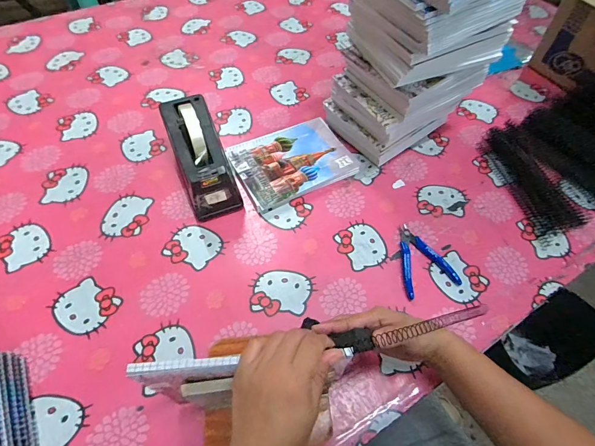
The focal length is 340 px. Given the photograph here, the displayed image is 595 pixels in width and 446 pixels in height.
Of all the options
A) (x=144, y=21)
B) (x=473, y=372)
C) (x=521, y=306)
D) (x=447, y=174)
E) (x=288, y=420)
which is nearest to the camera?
(x=288, y=420)

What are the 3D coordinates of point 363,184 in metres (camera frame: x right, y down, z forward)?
(0.119, -0.069, 0.611)

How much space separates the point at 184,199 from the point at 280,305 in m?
0.25

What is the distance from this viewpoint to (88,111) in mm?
731

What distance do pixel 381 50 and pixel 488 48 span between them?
17.5 cm

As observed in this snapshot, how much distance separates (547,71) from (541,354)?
894 mm

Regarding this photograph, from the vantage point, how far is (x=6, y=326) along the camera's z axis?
1.595 ft

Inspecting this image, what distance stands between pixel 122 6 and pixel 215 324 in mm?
952

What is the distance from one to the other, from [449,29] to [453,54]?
0.07 meters

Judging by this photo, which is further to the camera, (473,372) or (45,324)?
(45,324)

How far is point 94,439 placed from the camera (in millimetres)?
410

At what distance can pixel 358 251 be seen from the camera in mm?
538

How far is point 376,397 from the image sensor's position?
1.397ft

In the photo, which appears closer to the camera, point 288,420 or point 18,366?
point 288,420

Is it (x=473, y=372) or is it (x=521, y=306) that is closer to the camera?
(x=473, y=372)

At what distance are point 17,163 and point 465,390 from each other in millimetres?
803

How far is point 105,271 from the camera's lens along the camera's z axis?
52.8 centimetres

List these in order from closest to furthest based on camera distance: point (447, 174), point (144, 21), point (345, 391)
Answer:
point (345, 391) < point (447, 174) < point (144, 21)

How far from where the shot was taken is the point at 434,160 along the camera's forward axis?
641 mm

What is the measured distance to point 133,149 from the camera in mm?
665

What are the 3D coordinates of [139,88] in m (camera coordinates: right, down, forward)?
(-0.343, -0.294, 0.770)

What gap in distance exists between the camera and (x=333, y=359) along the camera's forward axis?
0.958 ft

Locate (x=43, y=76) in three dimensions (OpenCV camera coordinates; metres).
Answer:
(-0.566, -0.328, 0.800)
